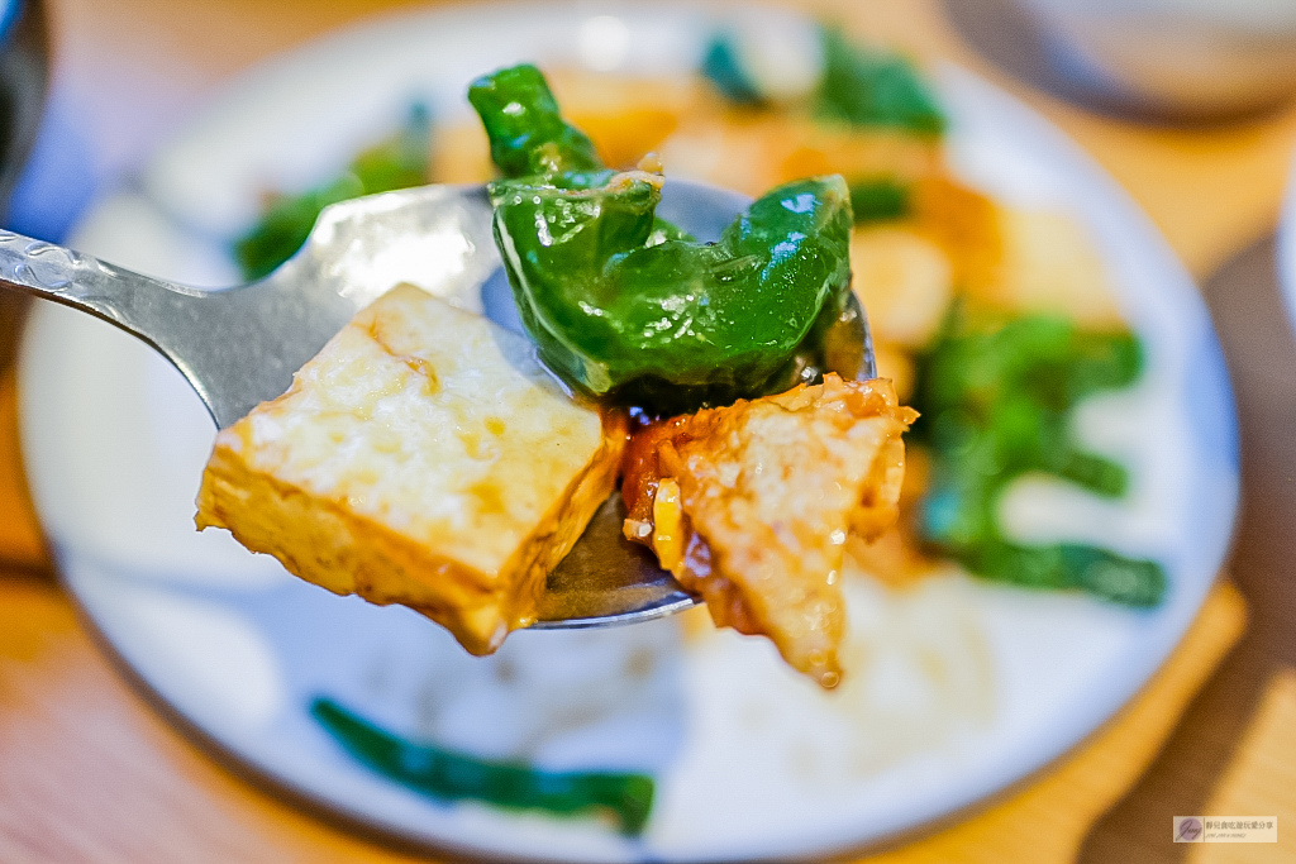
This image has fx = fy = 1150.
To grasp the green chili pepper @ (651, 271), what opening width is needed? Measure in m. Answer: 0.028 meters
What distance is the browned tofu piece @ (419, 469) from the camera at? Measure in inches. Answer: 4.3 inches
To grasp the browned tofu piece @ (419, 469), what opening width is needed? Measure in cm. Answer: 3.0 centimeters
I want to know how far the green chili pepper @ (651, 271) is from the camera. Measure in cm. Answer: 11.5 centimeters
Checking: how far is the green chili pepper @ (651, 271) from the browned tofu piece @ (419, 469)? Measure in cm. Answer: 3.0 centimeters
